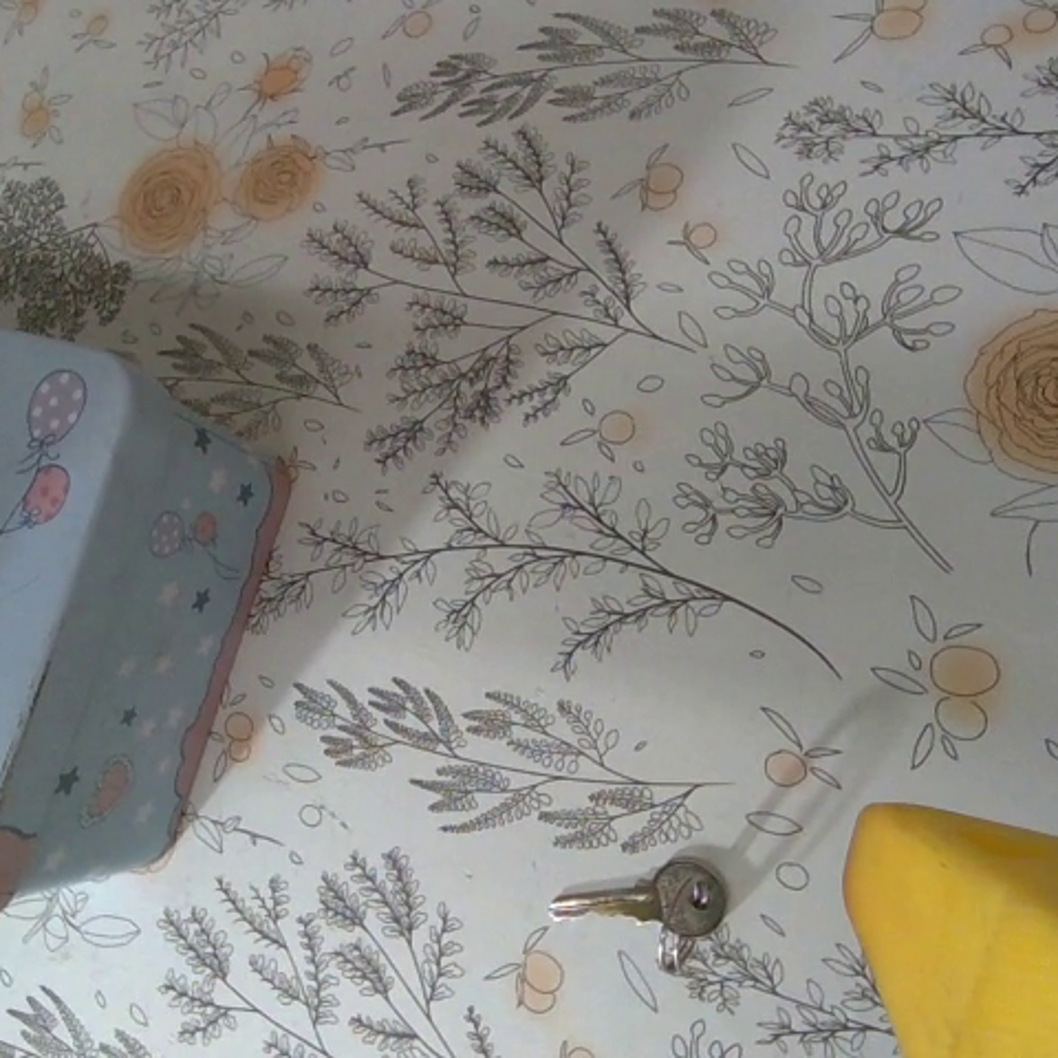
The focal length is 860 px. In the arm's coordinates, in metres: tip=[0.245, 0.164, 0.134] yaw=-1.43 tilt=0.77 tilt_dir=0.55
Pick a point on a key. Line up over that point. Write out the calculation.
Key: pixel (646, 900)
Spot straight below the gripper: (600, 797)
Offset right in the image ≈ 0.009 m
Offset up in the image ≈ -0.022 m
Image right, in the arm's axes = (cos(yaw), sin(yaw)) = (cos(-1.43), sin(-1.43)) = (0.140, -0.990)
Image up, in the arm's axes = (-sin(yaw), cos(yaw)) = (0.990, 0.140)
Move = offset right · image right + offset up · image up = 0.009 · (0.140, -0.990) + (-0.022) · (0.990, 0.140) = (-0.021, -0.012) m
Goal = tip + move = (0.245, 0.164) + (-0.021, -0.012) = (0.224, 0.152) m
Distance to move = √((-0.021)² + (-0.012)²) = 0.024 m
Already lined up (within 0.02 m)? 0.024 ≥ 0.02, so no
